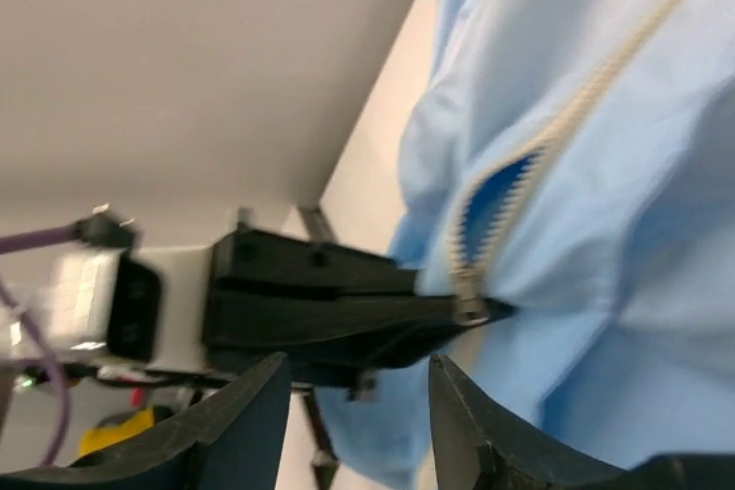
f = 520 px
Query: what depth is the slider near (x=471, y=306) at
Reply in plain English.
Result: The range from the camera to the slider near (x=471, y=306) is 0.215 metres.
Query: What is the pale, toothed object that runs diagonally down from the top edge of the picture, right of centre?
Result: It is a zipper.
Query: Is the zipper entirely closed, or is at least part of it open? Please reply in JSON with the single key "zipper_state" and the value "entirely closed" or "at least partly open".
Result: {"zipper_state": "at least partly open"}
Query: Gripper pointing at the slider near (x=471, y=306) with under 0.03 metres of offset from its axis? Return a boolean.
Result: false
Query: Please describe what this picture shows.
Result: A black robotic gripper, seen from a camera with two dark fingers at the bottom edge of the view, is at the zipper pull of a light blue fabric item.
